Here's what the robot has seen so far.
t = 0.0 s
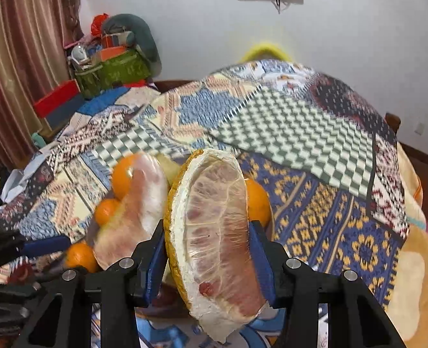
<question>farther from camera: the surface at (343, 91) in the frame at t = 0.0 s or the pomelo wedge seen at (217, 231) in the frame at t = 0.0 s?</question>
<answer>surface at (343, 91) in the frame at t = 0.0 s</answer>
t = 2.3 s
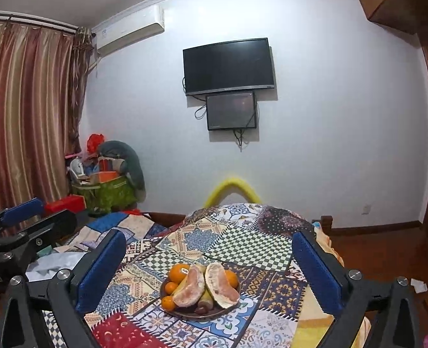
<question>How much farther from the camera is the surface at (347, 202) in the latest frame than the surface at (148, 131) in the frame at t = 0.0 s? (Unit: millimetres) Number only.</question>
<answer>1119</answer>
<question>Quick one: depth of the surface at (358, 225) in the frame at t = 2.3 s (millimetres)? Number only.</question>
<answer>1450</answer>
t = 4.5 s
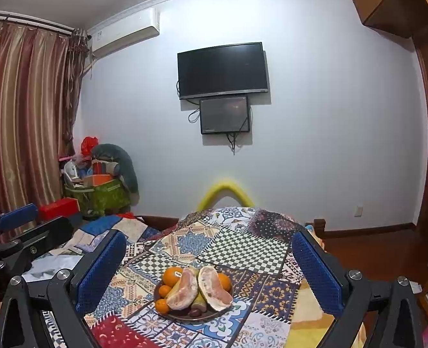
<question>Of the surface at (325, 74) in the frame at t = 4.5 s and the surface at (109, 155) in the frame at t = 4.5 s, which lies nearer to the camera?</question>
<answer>surface at (325, 74) in the frame at t = 4.5 s</answer>
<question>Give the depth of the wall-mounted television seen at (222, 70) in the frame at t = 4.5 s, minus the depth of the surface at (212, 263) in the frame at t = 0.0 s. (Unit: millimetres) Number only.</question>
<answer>1328</answer>
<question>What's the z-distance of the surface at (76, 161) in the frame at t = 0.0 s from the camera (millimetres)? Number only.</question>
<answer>272</answer>
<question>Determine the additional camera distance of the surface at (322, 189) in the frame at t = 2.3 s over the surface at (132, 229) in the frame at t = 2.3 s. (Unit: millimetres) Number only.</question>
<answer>396</answer>
